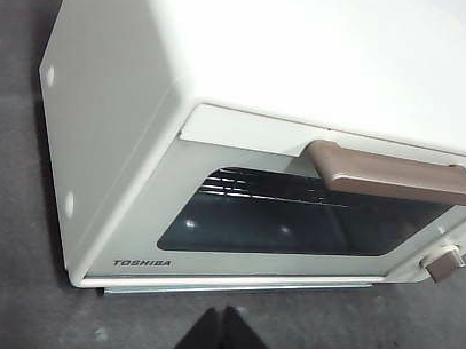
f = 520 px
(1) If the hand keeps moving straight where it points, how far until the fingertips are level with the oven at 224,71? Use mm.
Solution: 143 mm
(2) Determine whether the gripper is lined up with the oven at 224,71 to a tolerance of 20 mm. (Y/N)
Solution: N
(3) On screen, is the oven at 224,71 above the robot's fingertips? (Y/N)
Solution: Y
